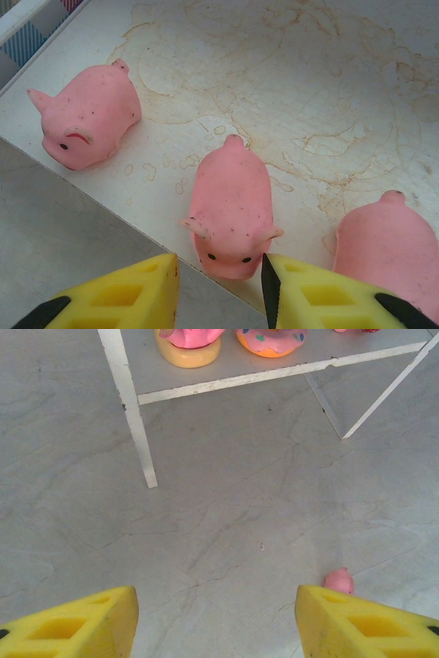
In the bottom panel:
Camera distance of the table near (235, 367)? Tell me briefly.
Around 219 mm.
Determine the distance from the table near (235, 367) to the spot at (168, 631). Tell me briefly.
Somewhere around 263 mm.
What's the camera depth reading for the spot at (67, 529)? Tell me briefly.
It's 315 mm away.
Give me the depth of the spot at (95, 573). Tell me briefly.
Approximately 300 mm.
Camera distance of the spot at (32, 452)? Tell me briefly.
Depth: 345 mm.
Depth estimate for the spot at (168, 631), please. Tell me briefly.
About 287 mm.
